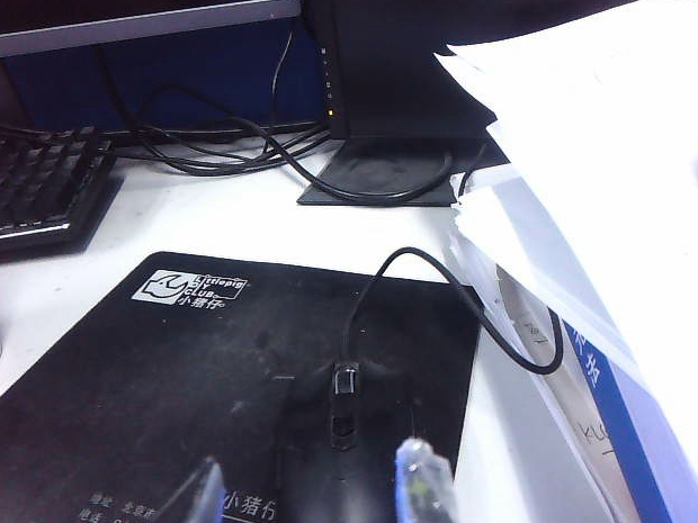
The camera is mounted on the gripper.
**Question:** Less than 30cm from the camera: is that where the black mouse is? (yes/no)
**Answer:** yes

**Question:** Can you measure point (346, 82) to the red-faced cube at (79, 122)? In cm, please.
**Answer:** not in frame

